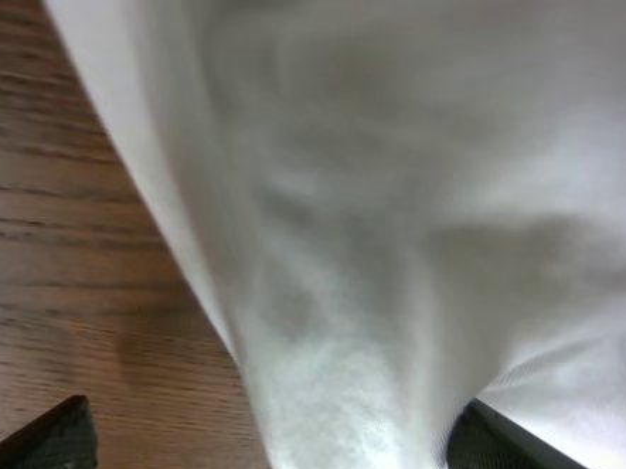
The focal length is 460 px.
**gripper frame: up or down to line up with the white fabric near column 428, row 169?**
up

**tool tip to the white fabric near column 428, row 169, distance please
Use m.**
about 0.058 m

